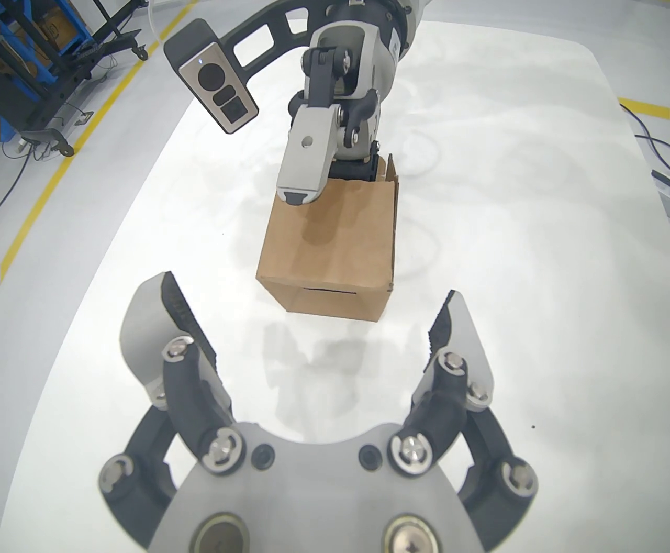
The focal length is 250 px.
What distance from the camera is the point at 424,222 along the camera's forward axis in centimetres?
24.5

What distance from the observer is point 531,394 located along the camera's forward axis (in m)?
0.181

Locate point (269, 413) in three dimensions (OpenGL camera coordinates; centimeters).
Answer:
(-4.0, -10.4, -19.4)

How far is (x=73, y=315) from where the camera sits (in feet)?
3.211

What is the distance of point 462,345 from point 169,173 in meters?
0.357

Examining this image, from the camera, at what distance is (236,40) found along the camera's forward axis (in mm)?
155

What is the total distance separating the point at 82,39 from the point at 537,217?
3358mm

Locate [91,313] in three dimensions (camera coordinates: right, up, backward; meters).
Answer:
(-0.232, -0.034, -0.243)

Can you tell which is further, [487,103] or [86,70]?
[86,70]

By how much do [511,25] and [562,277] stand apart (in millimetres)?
2029

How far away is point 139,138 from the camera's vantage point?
1341mm

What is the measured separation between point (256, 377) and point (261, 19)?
261mm

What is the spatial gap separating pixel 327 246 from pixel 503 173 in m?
0.236

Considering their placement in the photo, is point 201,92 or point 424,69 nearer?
point 201,92

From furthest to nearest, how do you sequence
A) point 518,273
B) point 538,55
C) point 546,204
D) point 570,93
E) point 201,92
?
point 538,55, point 570,93, point 546,204, point 518,273, point 201,92

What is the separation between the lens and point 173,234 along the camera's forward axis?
26.9cm

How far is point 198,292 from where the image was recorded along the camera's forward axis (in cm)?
24.0

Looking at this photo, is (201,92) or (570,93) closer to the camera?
(201,92)

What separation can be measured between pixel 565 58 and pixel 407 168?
13.57 inches

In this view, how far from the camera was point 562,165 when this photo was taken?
254mm

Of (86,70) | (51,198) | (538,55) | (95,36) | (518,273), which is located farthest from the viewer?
(95,36)

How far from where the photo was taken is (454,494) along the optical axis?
5.0cm

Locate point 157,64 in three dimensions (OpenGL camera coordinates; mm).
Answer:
(-1138, 1515, -1631)
